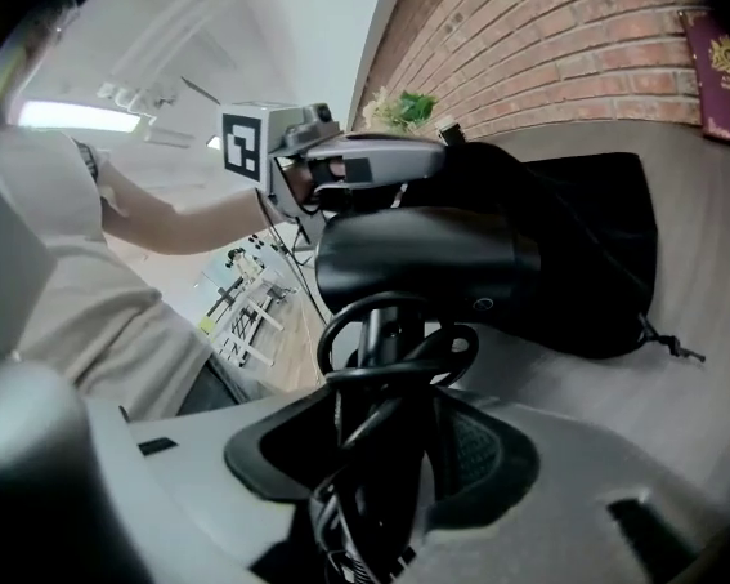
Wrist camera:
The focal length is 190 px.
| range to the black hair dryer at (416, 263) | 9.7 centimeters. |
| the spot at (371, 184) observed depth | 13.7 centimeters. |
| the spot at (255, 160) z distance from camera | 12.7 centimeters. |
